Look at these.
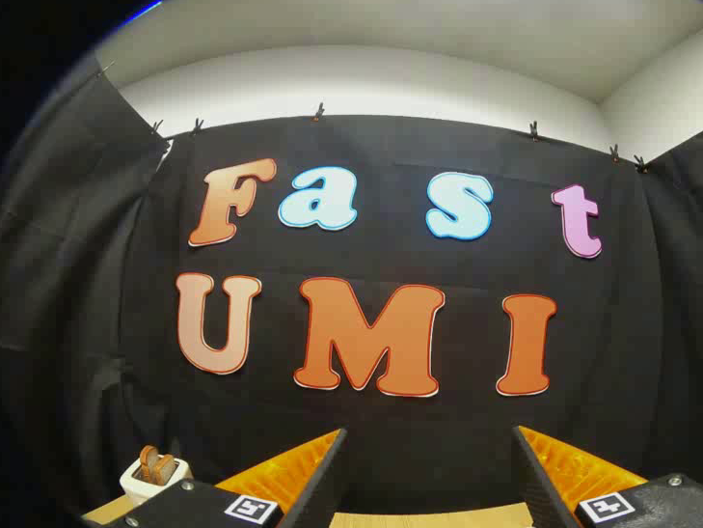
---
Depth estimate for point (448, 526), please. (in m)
0.432 m
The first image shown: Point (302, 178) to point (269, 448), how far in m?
0.844 m
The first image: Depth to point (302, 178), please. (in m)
0.892 m
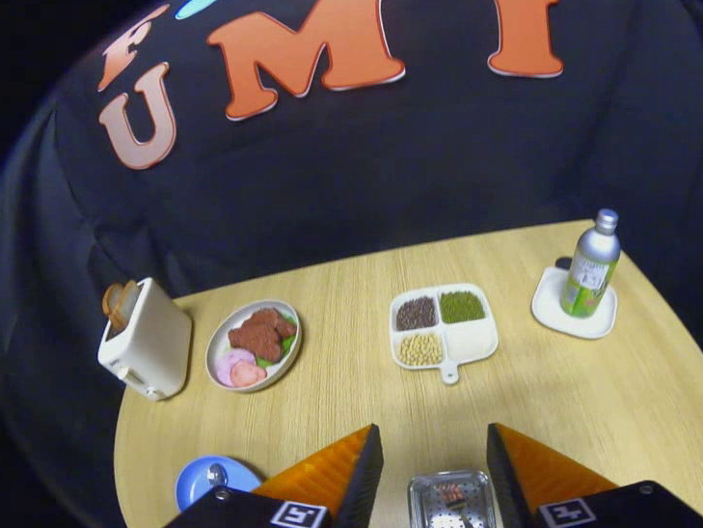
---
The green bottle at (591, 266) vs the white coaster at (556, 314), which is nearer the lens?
The green bottle
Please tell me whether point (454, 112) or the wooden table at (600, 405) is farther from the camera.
Point (454, 112)
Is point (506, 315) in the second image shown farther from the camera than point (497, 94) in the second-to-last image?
No
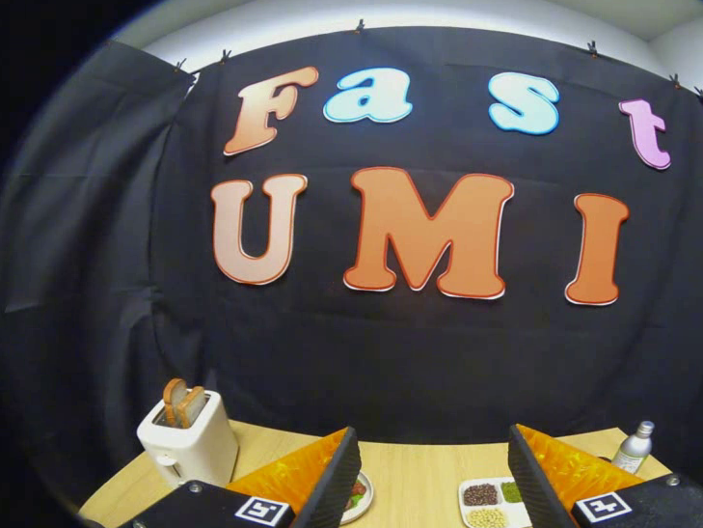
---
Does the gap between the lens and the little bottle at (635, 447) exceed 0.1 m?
Yes
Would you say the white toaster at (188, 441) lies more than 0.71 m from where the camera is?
No
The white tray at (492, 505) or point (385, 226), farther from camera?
Point (385, 226)
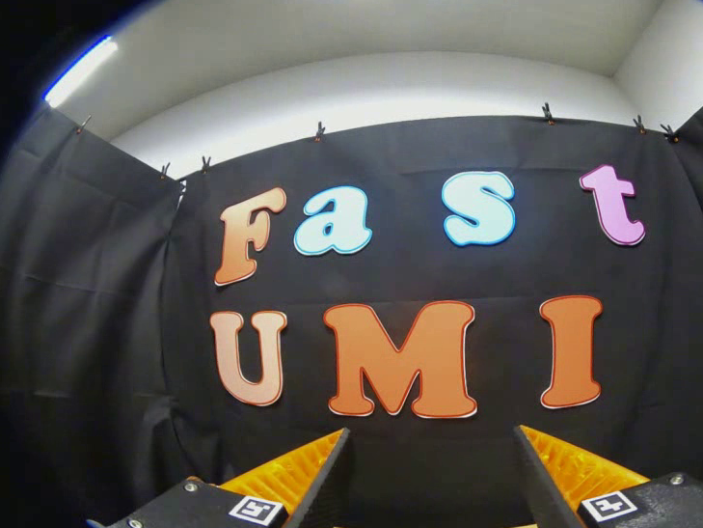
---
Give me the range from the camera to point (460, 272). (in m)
0.675 m
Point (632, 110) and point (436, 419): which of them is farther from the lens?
Point (632, 110)
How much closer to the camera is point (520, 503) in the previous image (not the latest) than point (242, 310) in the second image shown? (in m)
0.283 m
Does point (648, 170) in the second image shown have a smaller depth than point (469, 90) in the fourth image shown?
Yes
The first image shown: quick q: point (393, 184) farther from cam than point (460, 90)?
No
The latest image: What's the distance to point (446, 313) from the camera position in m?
0.652 m
